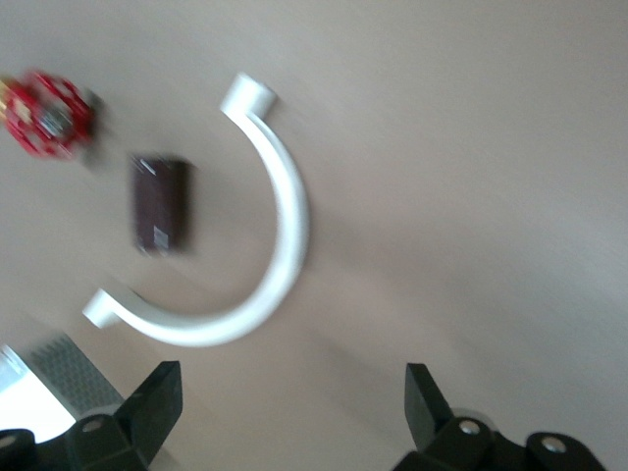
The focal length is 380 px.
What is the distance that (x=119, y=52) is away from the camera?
24.7 centimetres

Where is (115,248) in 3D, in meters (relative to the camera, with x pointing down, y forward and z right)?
(0.007, 0.275, -0.147)

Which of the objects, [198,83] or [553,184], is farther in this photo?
[198,83]

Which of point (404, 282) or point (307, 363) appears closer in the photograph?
point (404, 282)

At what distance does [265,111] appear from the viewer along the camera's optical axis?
0.235 meters

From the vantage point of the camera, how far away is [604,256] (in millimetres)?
214

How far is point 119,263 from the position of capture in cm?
27.6

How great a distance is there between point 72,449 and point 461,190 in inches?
8.27

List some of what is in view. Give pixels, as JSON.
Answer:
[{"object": "white half ring", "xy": [280, 211]}]

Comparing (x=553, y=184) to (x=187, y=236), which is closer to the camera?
(x=553, y=184)

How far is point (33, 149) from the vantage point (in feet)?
0.757

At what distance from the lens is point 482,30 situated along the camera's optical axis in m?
0.205

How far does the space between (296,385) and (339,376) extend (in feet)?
0.103

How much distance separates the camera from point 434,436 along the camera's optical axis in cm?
11.1

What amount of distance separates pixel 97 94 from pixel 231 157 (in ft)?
0.341

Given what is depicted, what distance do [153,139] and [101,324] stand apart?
0.132 meters

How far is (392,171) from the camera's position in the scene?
0.227m

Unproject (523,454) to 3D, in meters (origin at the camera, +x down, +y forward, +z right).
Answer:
(0.056, 0.098, 0.054)
